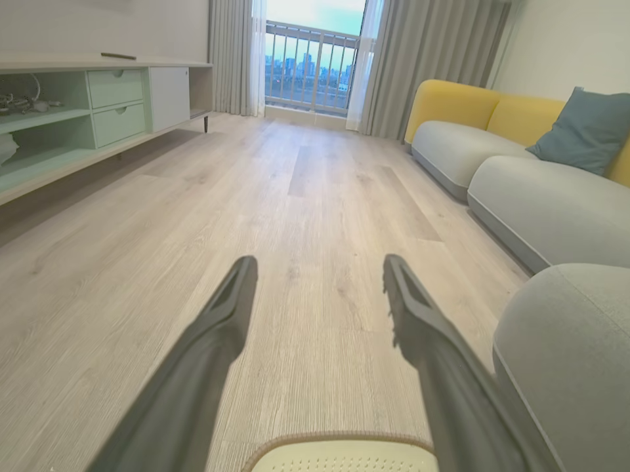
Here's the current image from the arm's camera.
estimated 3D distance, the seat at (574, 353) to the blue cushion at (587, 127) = 1.60 m
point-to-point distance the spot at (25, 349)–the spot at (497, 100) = 3.17 m
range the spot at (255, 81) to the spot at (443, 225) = 2.69 m
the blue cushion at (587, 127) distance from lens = 1.52 m
